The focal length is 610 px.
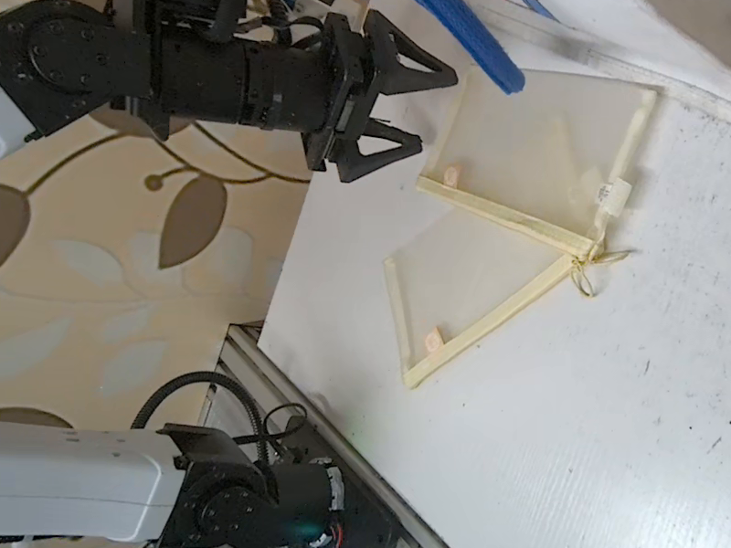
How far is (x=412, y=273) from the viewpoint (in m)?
0.579

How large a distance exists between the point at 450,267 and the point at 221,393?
1.464 feet

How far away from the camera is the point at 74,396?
0.854 m

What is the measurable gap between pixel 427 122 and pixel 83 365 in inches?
19.65

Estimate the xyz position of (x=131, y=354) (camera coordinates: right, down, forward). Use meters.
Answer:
(-0.261, 0.089, 0.867)

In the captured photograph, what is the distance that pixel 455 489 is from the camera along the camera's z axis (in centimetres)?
48.5

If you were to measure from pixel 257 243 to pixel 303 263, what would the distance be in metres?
0.143

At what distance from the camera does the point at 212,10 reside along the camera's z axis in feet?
1.452

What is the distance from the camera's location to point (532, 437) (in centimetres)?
42.3

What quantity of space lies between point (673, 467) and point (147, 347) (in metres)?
0.690

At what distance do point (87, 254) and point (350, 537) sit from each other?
0.437 meters

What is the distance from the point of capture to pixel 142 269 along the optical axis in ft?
2.754

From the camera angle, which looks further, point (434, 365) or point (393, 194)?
point (393, 194)

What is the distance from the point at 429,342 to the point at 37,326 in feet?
1.575

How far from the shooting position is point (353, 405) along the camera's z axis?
628 millimetres

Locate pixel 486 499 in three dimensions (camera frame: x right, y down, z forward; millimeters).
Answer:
(92, 155, 454)

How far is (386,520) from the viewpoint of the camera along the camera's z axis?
0.536 m

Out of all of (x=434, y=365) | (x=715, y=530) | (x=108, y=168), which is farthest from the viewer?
(x=108, y=168)

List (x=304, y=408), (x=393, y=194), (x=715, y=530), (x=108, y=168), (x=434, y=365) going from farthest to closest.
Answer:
(x=108, y=168) → (x=304, y=408) → (x=393, y=194) → (x=434, y=365) → (x=715, y=530)

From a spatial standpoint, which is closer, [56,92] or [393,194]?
[56,92]

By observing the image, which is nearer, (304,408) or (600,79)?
(600,79)

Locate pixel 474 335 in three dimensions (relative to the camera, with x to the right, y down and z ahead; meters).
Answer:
(0.089, 0.046, 0.487)

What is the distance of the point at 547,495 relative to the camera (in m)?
0.404
